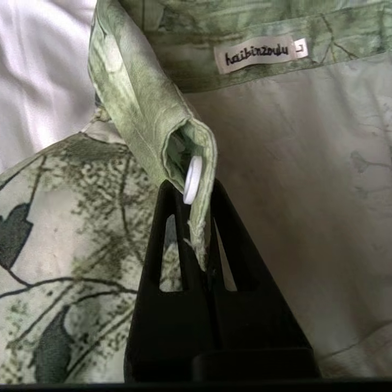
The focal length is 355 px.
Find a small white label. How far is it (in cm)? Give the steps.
Pixel: (261, 53)
Endpoints: (258, 37), (263, 64)
Apparent span = sqrt((263 - 258)**2 + (64 - 37)**2) = 27 px
Actual span ~ 1.6 cm
Distance = focal length * actual span / apparent span = 355 * 1.6 / 27 = 21.0 cm
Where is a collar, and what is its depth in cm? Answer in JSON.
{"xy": [142, 103], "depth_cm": 13.3}
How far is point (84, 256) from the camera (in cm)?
12.9
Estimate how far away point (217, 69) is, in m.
0.193
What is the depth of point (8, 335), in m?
0.117
